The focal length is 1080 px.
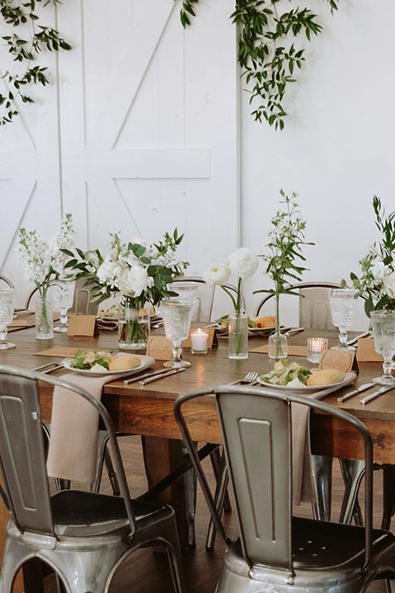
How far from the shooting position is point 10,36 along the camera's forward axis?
6261 mm

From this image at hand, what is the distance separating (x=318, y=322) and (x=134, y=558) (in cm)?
123

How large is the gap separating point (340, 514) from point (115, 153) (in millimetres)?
2719

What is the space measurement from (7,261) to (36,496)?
3.84 m

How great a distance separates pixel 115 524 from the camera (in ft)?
9.62

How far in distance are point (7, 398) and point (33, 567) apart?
0.66 m

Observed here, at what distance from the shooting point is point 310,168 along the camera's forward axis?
571 cm

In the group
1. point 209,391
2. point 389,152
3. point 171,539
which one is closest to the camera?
point 209,391

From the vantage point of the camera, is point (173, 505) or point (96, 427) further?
point (173, 505)

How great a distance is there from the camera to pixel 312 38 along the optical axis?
18.3ft

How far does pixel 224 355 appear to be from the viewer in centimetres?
352

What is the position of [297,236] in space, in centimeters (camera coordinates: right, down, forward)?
(54, -33, 591)

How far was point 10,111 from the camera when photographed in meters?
6.40

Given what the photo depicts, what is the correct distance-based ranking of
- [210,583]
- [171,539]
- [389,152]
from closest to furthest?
[171,539], [210,583], [389,152]

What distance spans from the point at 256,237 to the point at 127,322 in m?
2.44

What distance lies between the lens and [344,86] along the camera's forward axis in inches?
219

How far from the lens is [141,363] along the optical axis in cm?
323

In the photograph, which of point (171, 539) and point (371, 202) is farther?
point (371, 202)

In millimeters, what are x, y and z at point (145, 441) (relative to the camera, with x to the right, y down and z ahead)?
(-186, 517, 3856)

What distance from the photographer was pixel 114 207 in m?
6.22

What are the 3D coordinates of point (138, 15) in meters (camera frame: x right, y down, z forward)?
(-0.32, -1.56, 5.97)

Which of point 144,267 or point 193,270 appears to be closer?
point 144,267

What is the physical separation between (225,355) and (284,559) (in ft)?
3.38
